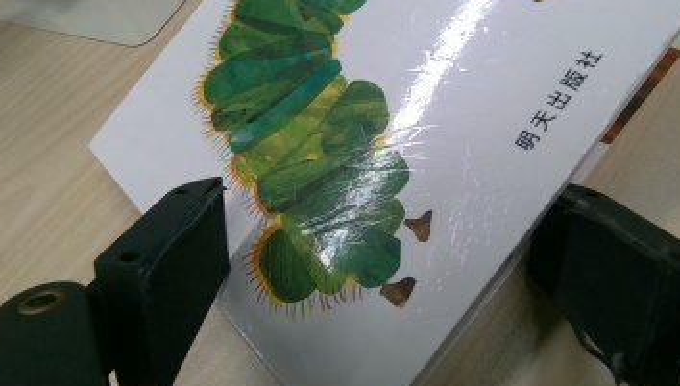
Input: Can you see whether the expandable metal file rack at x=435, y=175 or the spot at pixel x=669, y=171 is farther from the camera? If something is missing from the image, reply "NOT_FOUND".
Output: NOT_FOUND
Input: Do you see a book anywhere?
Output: yes
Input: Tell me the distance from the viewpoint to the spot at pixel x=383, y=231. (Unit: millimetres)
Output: I'd say 81mm.
